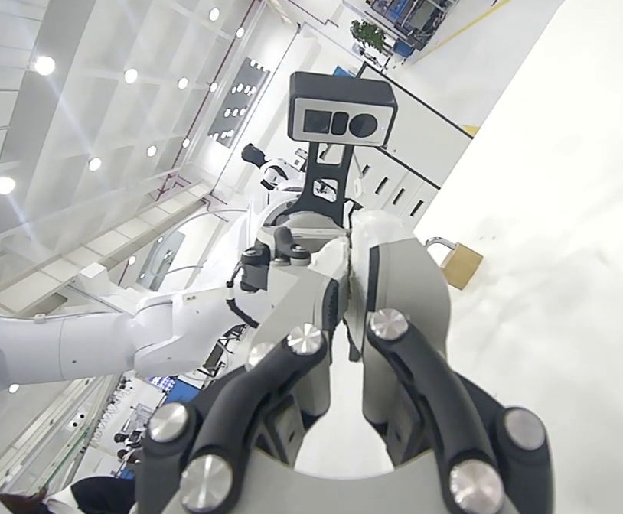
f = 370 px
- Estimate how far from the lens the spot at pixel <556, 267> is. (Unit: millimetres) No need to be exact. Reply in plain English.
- 278 millimetres.
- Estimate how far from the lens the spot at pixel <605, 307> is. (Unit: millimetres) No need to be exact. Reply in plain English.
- 222 millimetres.
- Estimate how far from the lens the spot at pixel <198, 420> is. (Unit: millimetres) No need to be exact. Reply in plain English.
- 76 millimetres.
